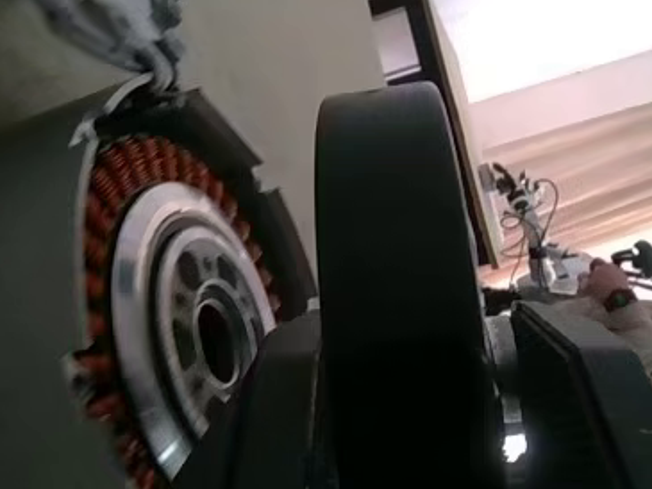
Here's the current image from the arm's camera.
how far the surface at x=149, y=131 from the motor housing at x=52, y=389
Answer in inches. Answer: 2.3
Depth of the surface at x=149, y=131 from the viewer (inches)? Answer: 5.4
The surface at x=84, y=195: how much farther than the surface at x=315, y=477 (inches)? Answer: 1.5
For my depth test, please say which of the surface at x=242, y=479 and the surface at x=72, y=364 is the farther object. Answer: surface at x=72, y=364
